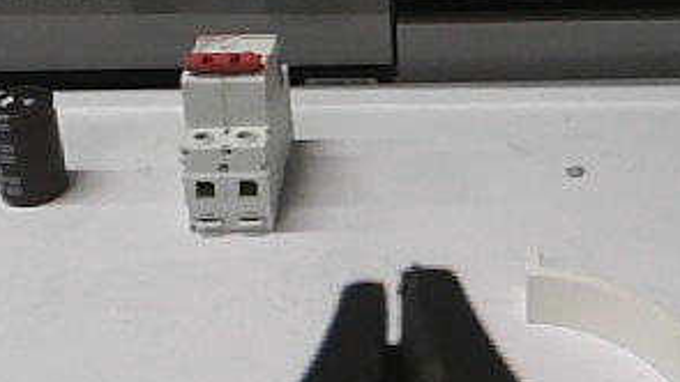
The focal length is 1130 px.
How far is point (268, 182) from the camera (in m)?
0.467
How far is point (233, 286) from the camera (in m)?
0.444
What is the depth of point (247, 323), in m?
0.423
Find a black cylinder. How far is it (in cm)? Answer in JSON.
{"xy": [19, 116], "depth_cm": 48.7}
